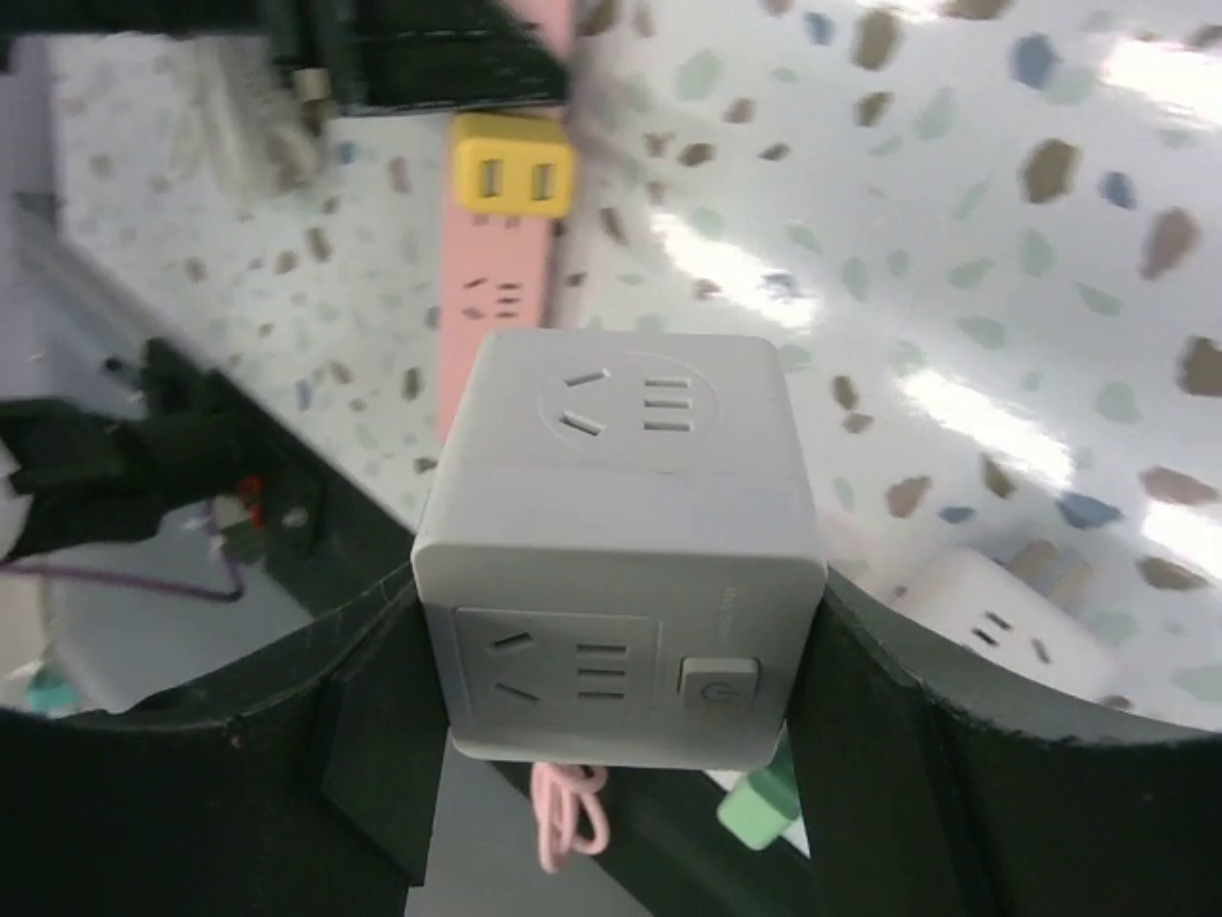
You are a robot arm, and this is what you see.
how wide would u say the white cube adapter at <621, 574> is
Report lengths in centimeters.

5.6 cm

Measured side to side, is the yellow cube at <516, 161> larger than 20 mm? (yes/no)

Yes

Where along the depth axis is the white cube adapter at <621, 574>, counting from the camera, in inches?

4.1 in

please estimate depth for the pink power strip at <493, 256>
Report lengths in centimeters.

31.3 cm

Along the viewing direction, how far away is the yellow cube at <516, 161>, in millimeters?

254 mm

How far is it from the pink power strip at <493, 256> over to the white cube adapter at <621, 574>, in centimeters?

23.9 cm

